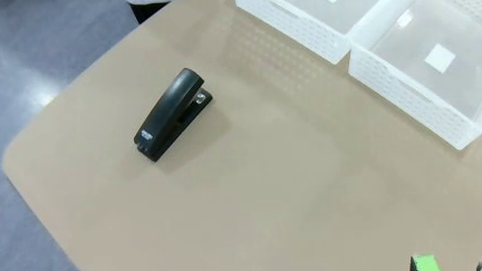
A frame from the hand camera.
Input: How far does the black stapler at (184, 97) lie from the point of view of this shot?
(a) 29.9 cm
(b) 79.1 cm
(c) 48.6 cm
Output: (c)
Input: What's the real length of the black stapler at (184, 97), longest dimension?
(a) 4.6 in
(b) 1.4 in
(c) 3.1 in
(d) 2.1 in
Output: (a)
